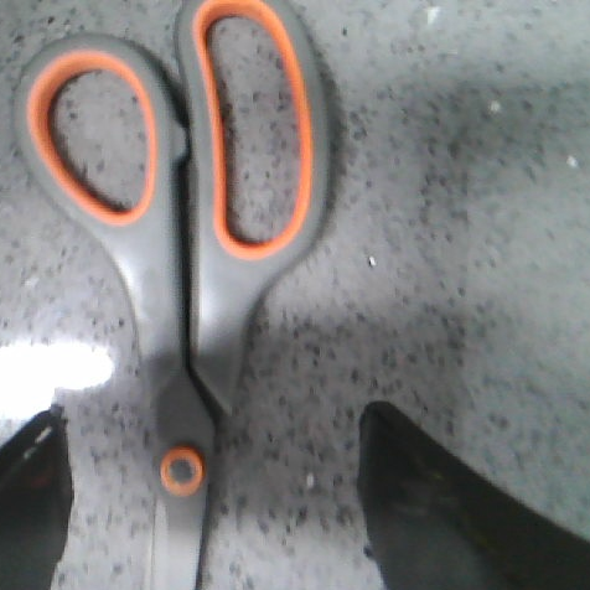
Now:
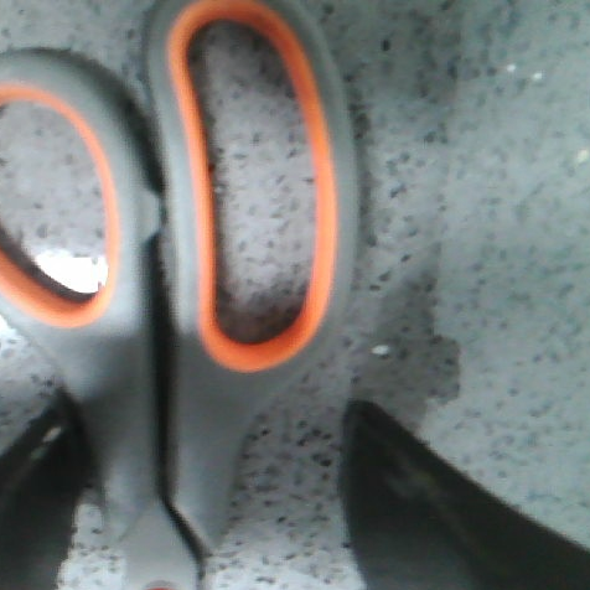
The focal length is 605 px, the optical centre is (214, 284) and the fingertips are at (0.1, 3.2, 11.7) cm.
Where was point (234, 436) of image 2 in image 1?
[241, 313]
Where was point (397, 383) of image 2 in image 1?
[369, 285]
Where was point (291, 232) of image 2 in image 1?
[282, 165]
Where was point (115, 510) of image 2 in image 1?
[150, 374]
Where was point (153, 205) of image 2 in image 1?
[181, 135]
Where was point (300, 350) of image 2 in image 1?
[289, 243]
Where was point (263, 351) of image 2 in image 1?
[262, 247]
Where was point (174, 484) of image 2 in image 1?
[195, 353]
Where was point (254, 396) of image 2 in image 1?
[256, 281]
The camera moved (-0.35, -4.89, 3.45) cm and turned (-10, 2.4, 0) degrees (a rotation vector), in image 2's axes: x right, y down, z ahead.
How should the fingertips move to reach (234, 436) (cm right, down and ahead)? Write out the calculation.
Same point in image 1: (241, 313)
Lens distortion: small
Without the rotation = (241, 313) rotated by (10, -2.4, 0) degrees = (216, 207)
Disparity in y = 207 - 436 = -229 px
Pixels from centre = 207 - 284 = -77 px
Depth = (focal length * move down - pixels from centre * move ahead) / disparity = (605 * (-4.89) - (-77) * 3.45) / (-229) = (-2958.45 - (-265.65)) / (-229) = -2692.8 / (-229) = 11.8 cm
Right of the camera = (x - centre x) * depth / focal length = (234 - 214) * 11.8 / 605 = 0.4 cm
Down from the camera = (y - centre y) * depth / focal length = (436 - 284) * 11.8 / 605 = 3.0 cm
Offset = (right, down, depth) - fingertips = (0.4, 3.0, 11.8) - (0.1, 3.2, 11.7) = (0.3, -0.2, 0.1) cm
Between the fingers? yes
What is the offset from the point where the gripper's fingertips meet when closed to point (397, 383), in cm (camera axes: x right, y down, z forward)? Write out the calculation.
Same point in image 1: (369, 285)
Lens distortion: small
Without the rotation = (369, 285) rotated by (10, -2.4, 0) degrees = (344, 179)
Disparity in y = 179 - 383 = -204 px
Pixels from centre = 179 - 284 = -105 px
Depth = (focal length * move down - pixels from centre * move ahead) / disparity = (605 * (-4.89) - (-105) * 3.45) / (-204) = (-2958.45 - (-362.25)) / (-204) = -2596.2 / (-204) = 12.7 cm
Right of the camera = (x - centre x) * depth / focal length = (397 - 214) * 12.7 / 605 = 3.8 cm
Down from the camera = (y - centre y) * depth / focal length = (383 - 284) * 12.7 / 605 = 2.1 cm
Offset = (right, down, depth) - fingertips = (3.8, 2.1, 12.7) - (0.1, 3.2, 11.7) = (3.7, -1.1, 1.0) cm
Between the fingers? maybe
